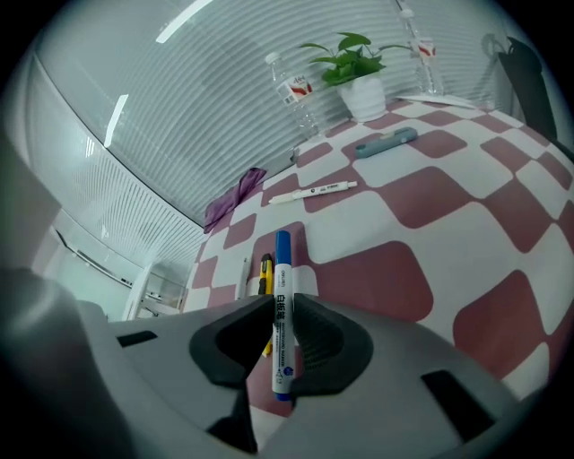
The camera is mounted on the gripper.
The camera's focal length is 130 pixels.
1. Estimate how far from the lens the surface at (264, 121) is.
Roughly 337mm.
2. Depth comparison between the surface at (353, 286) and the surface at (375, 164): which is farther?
The surface at (375, 164).
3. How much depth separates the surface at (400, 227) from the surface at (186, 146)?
Roughly 256mm.
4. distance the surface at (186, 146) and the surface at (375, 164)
Roughly 531mm.
